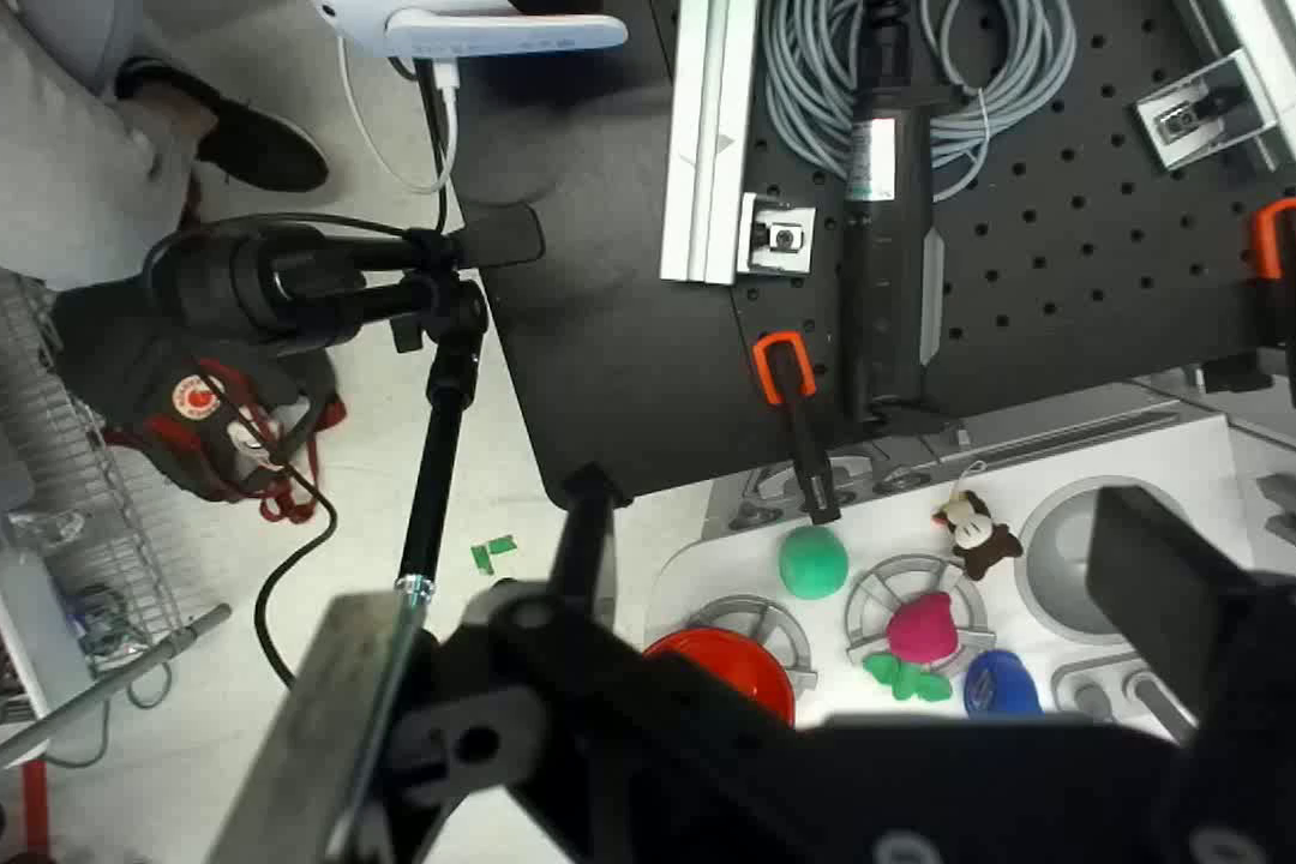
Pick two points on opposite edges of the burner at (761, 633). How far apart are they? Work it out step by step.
Real span ~ 11.8 cm
Opposite edges: (711, 602), (810, 663)
Apparent span = sqrt((810 - 711)**2 + (663 - 602)**2) = 116 px
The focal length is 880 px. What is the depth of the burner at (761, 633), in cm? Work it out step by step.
Distance = focal length * real span / apparent span = 880 * 11.8 / 116 = 89.5 cm
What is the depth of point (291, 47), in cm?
126.1
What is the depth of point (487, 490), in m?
1.400
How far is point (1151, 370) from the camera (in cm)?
50.4
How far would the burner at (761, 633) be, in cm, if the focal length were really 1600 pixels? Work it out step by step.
Distance = focal length * real span / apparent span = 1600 * 11.8 / 116 = 162.8 cm
